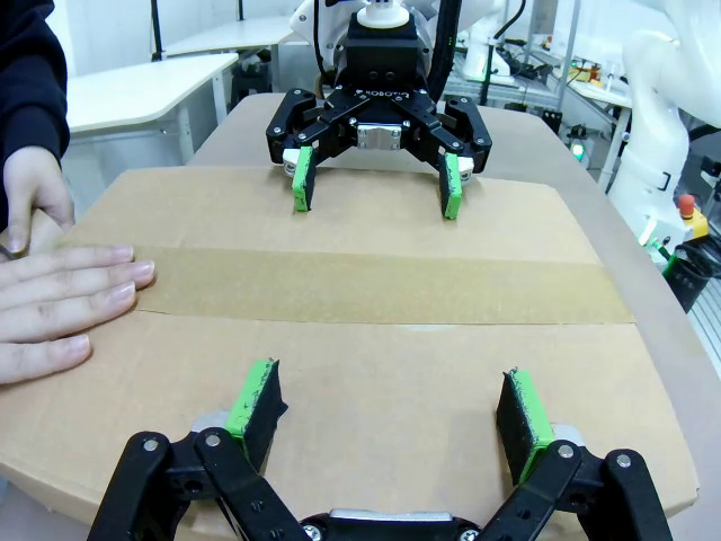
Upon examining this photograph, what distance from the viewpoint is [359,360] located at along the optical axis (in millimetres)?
159

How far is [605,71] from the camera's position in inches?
55.23

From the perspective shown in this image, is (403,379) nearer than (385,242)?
Yes

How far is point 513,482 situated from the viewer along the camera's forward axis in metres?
0.115

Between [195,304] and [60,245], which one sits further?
[60,245]

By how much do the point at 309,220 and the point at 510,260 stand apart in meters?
0.119

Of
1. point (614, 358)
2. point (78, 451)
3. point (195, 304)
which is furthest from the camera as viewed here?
point (195, 304)

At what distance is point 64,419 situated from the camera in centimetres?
12.2

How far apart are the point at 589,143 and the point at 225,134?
200.5 centimetres

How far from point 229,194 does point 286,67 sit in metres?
2.615

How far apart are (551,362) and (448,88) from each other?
149.4cm

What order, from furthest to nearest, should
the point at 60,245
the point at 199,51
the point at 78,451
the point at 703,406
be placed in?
1. the point at 199,51
2. the point at 703,406
3. the point at 60,245
4. the point at 78,451

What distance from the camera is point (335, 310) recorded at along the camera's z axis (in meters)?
0.187

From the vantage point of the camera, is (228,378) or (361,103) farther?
(361,103)

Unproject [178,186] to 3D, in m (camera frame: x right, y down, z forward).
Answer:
(-0.133, -0.065, 0.272)

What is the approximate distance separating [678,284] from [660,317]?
25.8 cm

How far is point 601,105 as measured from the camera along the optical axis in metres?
1.581

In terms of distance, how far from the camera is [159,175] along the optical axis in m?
0.286

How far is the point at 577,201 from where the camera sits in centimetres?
48.6

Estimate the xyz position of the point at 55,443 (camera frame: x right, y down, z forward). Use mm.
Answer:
(-114, 63, 113)

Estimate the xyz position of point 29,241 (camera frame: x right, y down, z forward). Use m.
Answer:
(-0.219, -0.023, 0.206)

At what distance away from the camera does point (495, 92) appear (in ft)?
4.668

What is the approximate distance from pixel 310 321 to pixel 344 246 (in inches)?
2.37
